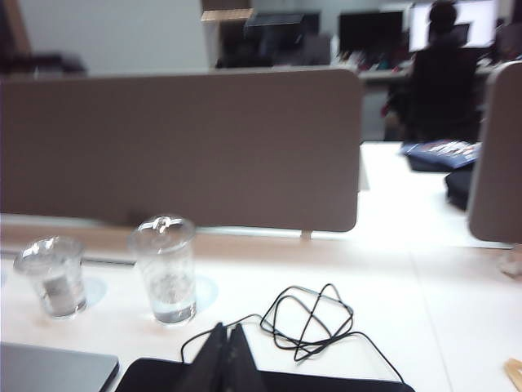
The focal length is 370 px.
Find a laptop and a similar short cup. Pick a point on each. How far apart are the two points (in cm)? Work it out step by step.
Laptop: pixel (31, 367), depth: about 47.4 cm
Similar short cup: pixel (50, 261), depth: about 54.7 cm
Difference in the image plane: about 12.4 cm
Depth difference = 54.7 - 47.4 = 7.3 cm
Distance = sqrt(difference in the image plane^2 + depth difference^2) = sqrt(12.4^2 + 7.3^2) = 14.4 cm
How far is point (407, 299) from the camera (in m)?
0.592
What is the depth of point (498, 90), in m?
0.590
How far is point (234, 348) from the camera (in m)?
0.089
